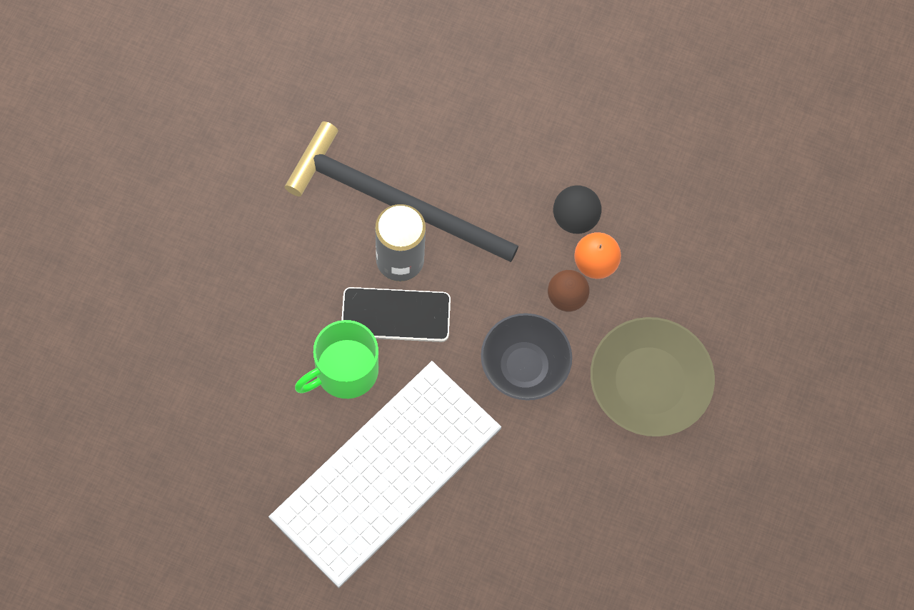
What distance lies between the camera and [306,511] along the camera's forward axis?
2.234 meters

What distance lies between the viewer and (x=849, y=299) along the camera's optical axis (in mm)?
2380

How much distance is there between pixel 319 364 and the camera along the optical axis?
231.7 cm

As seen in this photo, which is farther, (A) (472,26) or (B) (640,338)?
(A) (472,26)

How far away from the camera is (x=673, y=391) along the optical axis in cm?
232.1

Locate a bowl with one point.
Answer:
[526,356]

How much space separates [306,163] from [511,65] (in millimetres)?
337

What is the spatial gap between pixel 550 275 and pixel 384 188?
25.8cm

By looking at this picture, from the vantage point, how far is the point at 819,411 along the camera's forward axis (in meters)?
2.323

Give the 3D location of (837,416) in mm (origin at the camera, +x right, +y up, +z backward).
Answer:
(513, -150, -2322)

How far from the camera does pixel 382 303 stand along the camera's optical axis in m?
2.345

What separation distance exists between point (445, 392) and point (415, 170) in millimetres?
333

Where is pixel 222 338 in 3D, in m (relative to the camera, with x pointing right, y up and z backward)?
(-0.317, -0.045, -2.329)

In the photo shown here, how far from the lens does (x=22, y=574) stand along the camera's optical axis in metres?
2.211

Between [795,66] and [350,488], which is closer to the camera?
[350,488]

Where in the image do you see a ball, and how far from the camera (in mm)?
(577, 209), 2342 mm

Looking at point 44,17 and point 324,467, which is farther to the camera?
point 44,17

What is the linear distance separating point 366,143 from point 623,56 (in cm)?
39.6

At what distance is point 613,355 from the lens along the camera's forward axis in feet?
7.641
